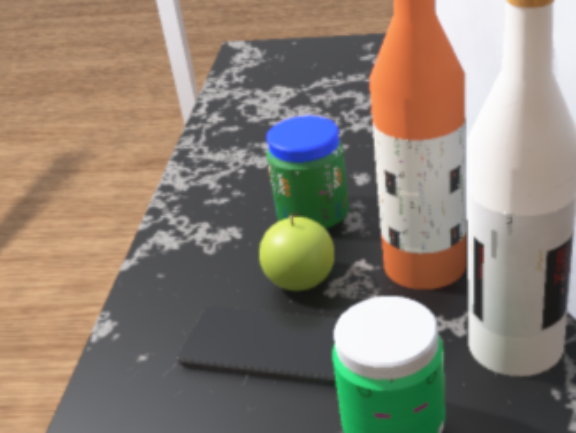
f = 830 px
Question: Please identify which of the bottle @ (522, 191) and the spot at pixel (384, 211) is nearest the camera.
Answer: The bottle @ (522, 191)

Question: Okay, the spot at pixel (430, 170) versus the spot at pixel (274, 52): which one's closer to the camera?
Answer: The spot at pixel (430, 170)

Question: What's nearer the camera in this picture, the jar @ (389, 379) or the spot at pixel (410, 52)?
Answer: The jar @ (389, 379)

